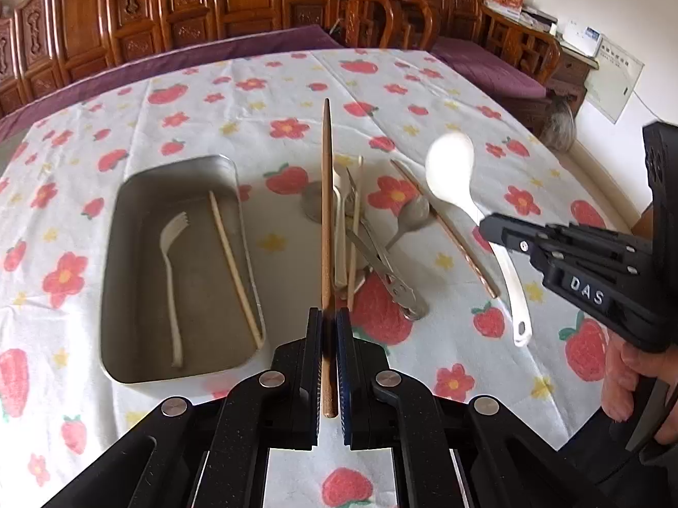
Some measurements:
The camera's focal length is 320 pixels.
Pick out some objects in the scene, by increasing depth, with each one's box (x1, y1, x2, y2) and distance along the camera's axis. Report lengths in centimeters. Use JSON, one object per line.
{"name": "gray metal tray", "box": [100, 156, 271, 384], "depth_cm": 22.1}
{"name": "metal scissors", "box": [346, 175, 429, 321], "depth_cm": 26.3}
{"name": "white plastic fork", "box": [159, 212, 188, 368], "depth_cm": 28.3}
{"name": "metal spoon", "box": [385, 195, 434, 250], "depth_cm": 31.1}
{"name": "purple seat cushion", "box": [430, 37, 547, 99], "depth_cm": 88.5}
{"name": "wooden cabinet", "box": [544, 46, 598, 116], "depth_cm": 110.9}

